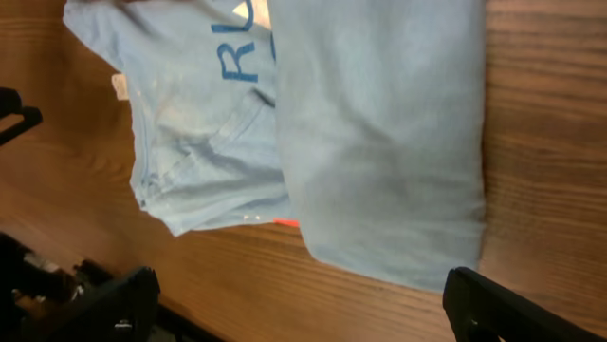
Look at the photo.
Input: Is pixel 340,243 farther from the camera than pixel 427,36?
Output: Yes.
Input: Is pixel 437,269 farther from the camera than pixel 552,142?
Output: Yes.
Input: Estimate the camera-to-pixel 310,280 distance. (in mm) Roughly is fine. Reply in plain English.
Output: Looking through the camera, pixel 310,280 is about 283 mm away.
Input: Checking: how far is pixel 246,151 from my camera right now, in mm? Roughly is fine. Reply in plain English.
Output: Pixel 246,151 lies at roughly 257 mm from the camera.
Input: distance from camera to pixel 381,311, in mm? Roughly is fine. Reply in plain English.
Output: In camera coordinates, pixel 381,311 has a depth of 255 mm.
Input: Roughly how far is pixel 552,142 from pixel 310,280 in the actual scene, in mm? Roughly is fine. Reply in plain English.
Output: Pixel 552,142 and pixel 310,280 are 209 mm apart.
